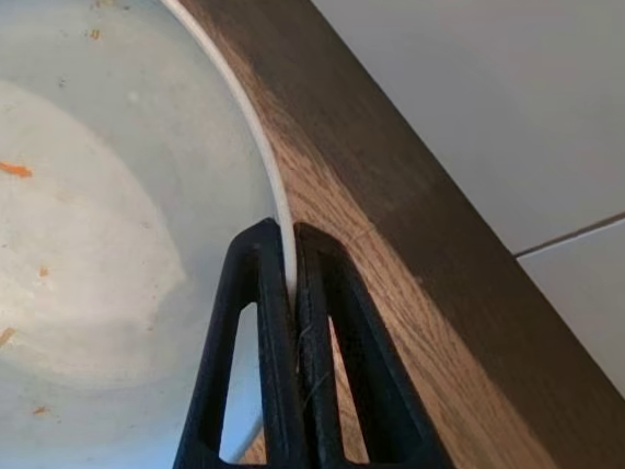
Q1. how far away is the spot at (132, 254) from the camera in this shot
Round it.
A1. 17 cm

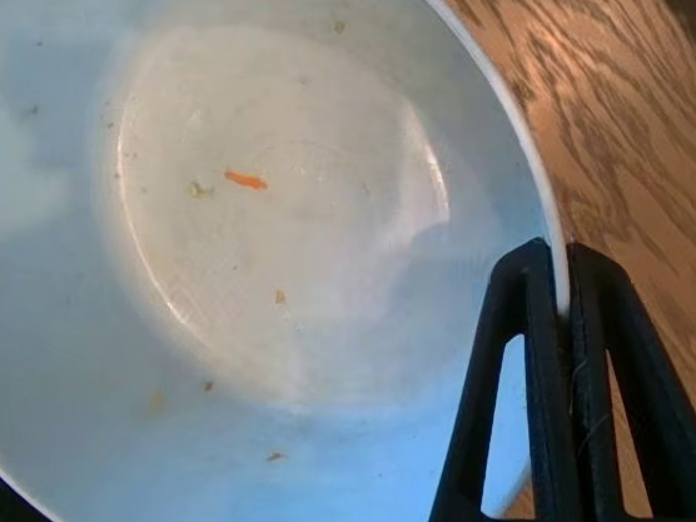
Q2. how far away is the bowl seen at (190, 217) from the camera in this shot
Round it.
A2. 17 cm

